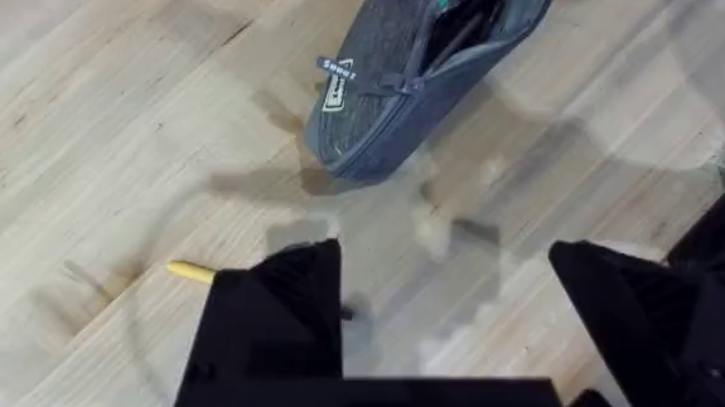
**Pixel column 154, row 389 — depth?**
33.7 centimeters

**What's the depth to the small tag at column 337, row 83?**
31.9 centimeters

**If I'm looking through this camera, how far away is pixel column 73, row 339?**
33.1 centimeters

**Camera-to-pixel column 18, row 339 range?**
32.6 centimeters

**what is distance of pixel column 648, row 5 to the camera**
41.8 centimeters

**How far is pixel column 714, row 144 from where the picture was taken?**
42.0 centimeters

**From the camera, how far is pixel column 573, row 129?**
40.1 centimeters

